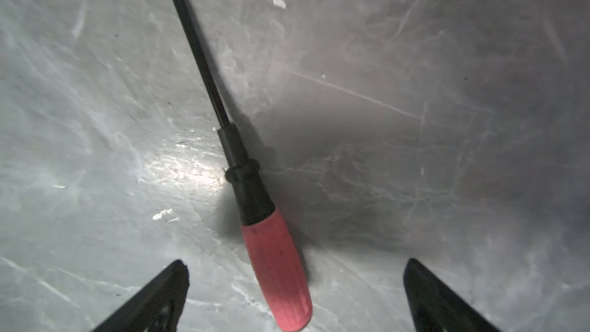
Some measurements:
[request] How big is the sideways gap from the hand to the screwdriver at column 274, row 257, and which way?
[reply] Left: 0.5 centimetres
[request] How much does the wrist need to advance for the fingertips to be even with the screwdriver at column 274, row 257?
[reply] Around 0.5 centimetres
